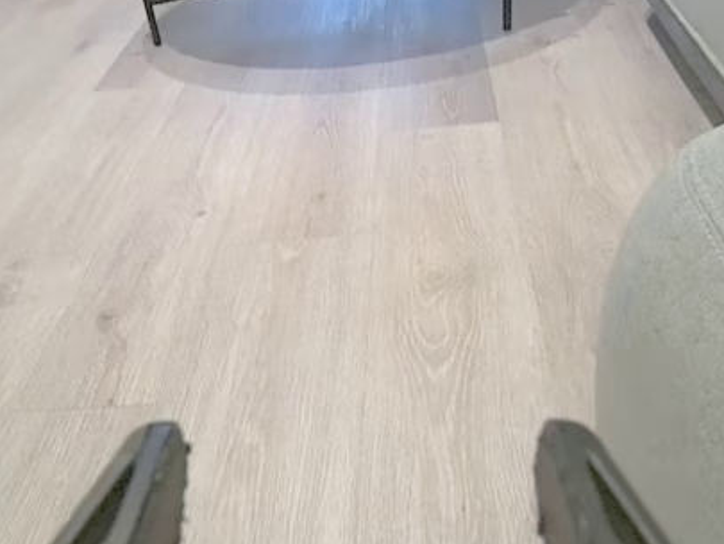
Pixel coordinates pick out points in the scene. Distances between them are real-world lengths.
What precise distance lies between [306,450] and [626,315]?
38.3cm

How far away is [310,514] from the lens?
2.410 ft

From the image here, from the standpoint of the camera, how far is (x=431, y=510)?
72.1 cm

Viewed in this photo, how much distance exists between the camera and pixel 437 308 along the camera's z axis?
95.6cm

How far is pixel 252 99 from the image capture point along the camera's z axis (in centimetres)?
152.3

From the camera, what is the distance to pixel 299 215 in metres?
1.163

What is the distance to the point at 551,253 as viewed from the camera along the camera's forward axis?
1.012 meters

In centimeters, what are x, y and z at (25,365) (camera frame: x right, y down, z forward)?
(-36.8, 10.4, 96.1)

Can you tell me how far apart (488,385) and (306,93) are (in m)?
0.826

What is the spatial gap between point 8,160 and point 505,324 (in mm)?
927

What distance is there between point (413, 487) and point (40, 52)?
152.5 cm

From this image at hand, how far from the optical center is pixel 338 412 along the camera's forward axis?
2.740 feet

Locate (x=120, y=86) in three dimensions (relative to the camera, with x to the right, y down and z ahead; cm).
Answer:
(-45.4, -34.7, 167.1)

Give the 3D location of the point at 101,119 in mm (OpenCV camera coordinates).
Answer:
(-453, -264, 1540)

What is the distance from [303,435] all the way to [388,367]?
11.9 centimetres

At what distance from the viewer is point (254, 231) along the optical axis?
3.758 feet

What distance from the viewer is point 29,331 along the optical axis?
3.330 feet

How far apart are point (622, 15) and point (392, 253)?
85.9 cm
